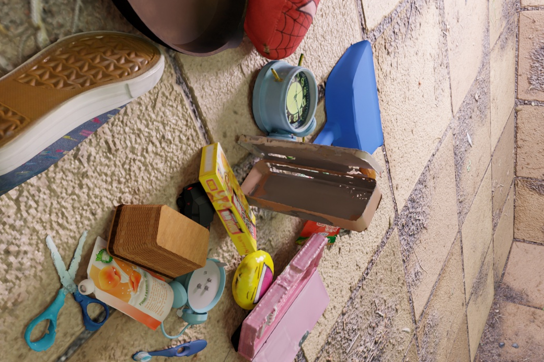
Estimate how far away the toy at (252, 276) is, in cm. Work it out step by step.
Edges: (268, 253), (237, 304)
True span ≈ 9.5 cm
Span in pixels = sqrt((268 - 237)^2 + (304 - 253)^2) = 60 px
Focal length ≈ 480 px
Distance = focal length * true span / span in pixels = 480 * 9.5 / 60 = 76.0 cm
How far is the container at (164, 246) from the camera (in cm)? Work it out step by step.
Edges: (113, 220), (206, 257)
True span ≈ 11.9 cm
Span in pixels = sqrt((206 - 113)^2 + (257 - 220)^2) = 100 px
Distance = focal length * true span / span in pixels = 480 * 11.9 / 100 = 57.1 cm
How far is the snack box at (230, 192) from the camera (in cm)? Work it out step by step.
Edges: (203, 146), (254, 251)
True span ≈ 16.3 cm
Span in pixels = sqrt((254 - 203)^2 + (251 - 146)^2) = 117 px
Distance = focal length * true span / span in pixels = 480 * 16.3 / 117 = 66.9 cm
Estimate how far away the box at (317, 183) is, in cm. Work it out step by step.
Edges: (243, 180), (381, 199)
True span ≈ 19.7 cm
Span in pixels = sqrt((381 - 243)^2 + (199 - 180)^2) = 139 px
Distance = focal length * true span / span in pixels = 480 * 19.7 / 139 = 68.0 cm
